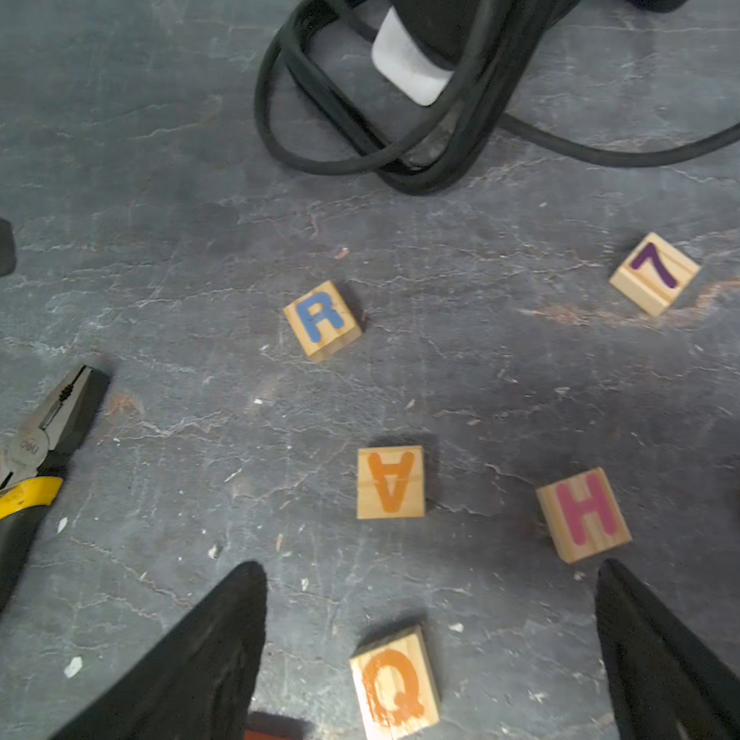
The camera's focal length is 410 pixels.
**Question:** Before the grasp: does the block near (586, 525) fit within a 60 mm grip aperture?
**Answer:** yep

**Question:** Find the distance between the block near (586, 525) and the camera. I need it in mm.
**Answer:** Measured from the camera, the block near (586, 525) is 180 mm away.

